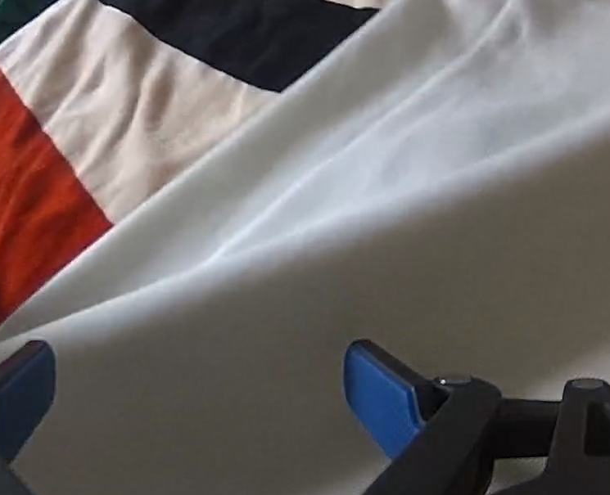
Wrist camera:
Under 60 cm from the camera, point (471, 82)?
yes
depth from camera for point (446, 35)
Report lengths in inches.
It's roughly 11.6 in from the lens.
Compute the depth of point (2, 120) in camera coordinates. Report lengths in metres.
I'd say 0.466 m.
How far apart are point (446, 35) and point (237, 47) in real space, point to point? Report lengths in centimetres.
Approximately 15.9 cm.
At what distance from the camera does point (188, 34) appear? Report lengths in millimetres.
Close to 436 mm.
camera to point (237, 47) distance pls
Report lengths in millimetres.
Point (237, 47) sits about 397 mm away.
